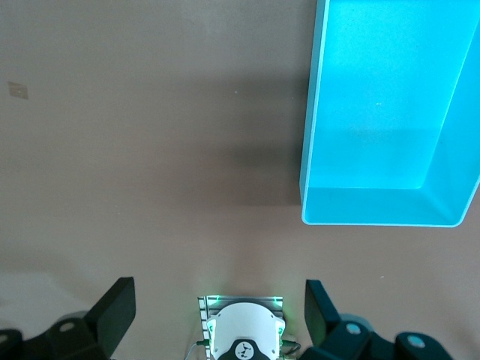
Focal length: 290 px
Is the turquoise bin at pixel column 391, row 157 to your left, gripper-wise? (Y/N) N
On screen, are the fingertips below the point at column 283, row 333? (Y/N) N.
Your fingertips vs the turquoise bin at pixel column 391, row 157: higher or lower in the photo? The fingertips are lower in the photo.
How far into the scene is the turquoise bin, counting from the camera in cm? I'd estimate 49.3 centimeters.
